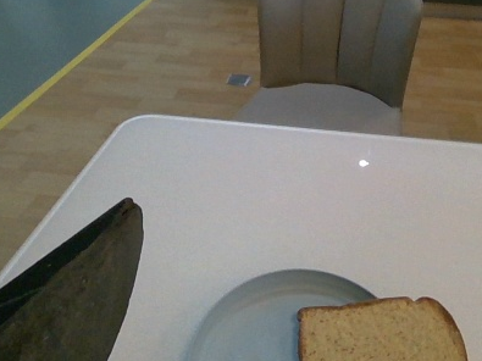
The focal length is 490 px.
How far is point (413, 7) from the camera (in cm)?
117.1
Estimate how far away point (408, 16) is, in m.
1.185
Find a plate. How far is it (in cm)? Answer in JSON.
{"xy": [243, 357], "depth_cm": 43.9}
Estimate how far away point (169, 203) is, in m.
0.642
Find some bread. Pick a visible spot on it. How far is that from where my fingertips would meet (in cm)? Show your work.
Where the fingertips would meet: pixel (338, 219), depth ≈ 10.2 cm
Bread: pixel (387, 349), depth ≈ 41.1 cm
Forward = object depth − fingertip depth = 41.1 − 10.2 = 30.9 cm
Right of the fingertips ≈ 6.9 cm
Down from the fingertips ≈ 17.6 cm
Distance = √(forward² + right² + down²) = √(30.9² + 6.9² + 17.6²) = 36.2 cm
